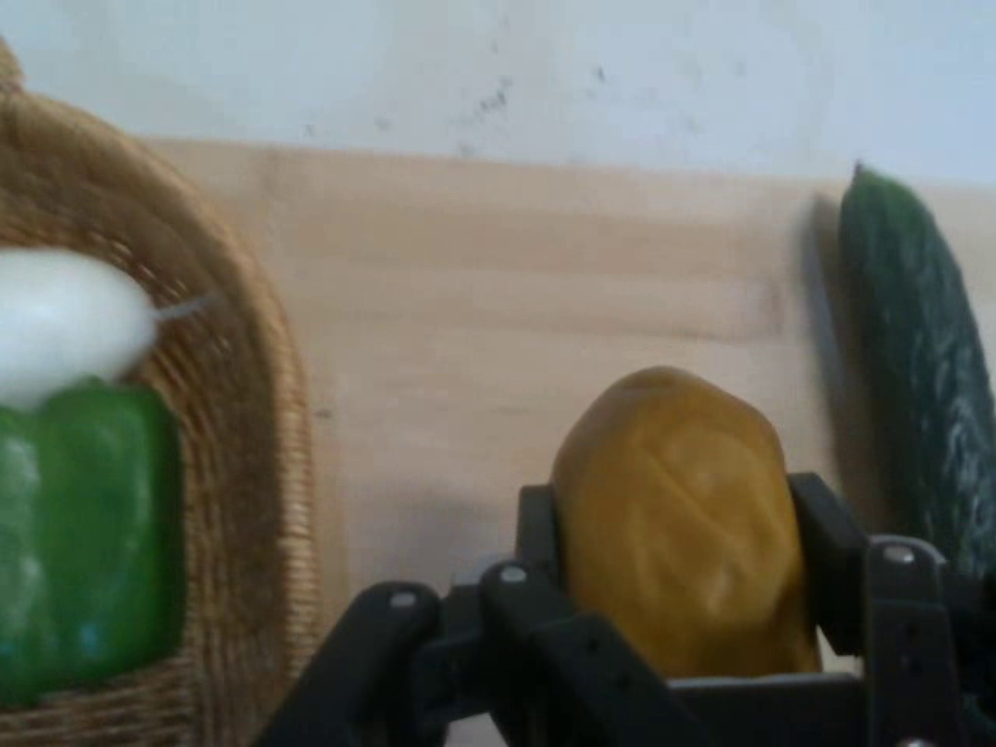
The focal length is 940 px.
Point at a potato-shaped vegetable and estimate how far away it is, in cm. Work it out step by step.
Pixel: (682, 523)
Endpoints: (561, 546), (794, 510)
Apparent span = sqrt((794 - 561)^2 + (546 - 510)^2) = 236 px
Real span ≈ 4.0 cm
Distance = focal length * real span / apparent span = 940 * 4.0 / 236 = 15.9 cm
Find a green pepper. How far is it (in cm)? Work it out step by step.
Pixel: (80, 545)
Endpoints: (92, 380), (92, 687)
Apparent span = 687 - 380 = 307 px
Real span ≈ 8.2 cm
Distance = focal length * real span / apparent span = 940 * 8.2 / 307 = 25.1 cm
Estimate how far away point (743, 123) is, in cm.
37.7
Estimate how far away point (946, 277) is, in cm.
31.9
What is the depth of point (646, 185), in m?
0.37
